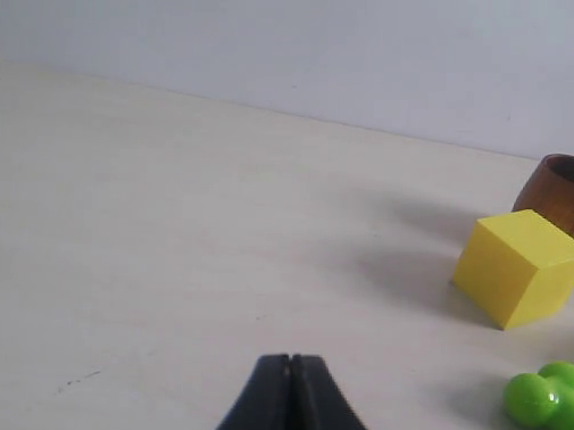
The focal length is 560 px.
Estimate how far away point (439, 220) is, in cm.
51.8
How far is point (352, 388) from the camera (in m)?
0.339
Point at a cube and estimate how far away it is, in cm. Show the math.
Location: (521, 266)
Opposite edges: (469, 236), (564, 301)
Size in pixels = sqrt((564 - 469)**2 + (301 - 236)**2) = 115 px
Real size ~ 8.4 cm
Distance = focal length * real size / size in pixels = 560 * 8.4 / 115 = 40.9 cm
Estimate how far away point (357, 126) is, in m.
0.661
